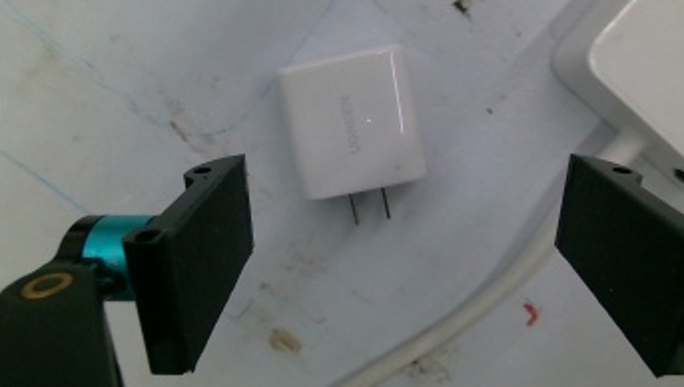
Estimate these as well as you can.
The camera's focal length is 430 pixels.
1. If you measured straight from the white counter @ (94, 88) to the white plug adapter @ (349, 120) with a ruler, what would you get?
Looks like 109 mm.
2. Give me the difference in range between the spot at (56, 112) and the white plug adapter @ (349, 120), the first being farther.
Depth difference is 27 mm.
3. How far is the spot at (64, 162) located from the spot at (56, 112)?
It comes to 21 mm.
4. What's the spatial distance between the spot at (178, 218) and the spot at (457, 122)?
~127 mm
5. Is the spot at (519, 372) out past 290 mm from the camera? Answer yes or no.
No.
